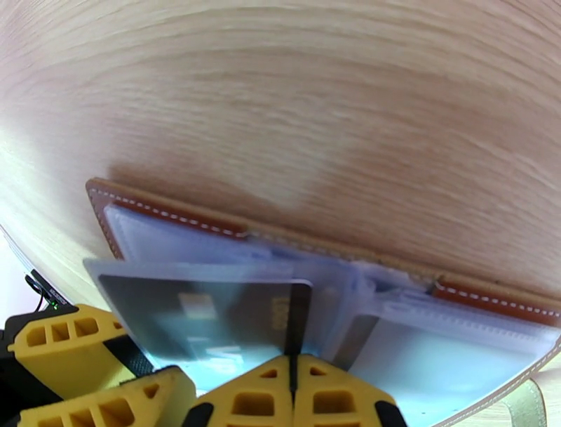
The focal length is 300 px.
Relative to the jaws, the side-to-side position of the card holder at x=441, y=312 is 3.2 centimetres to the right.
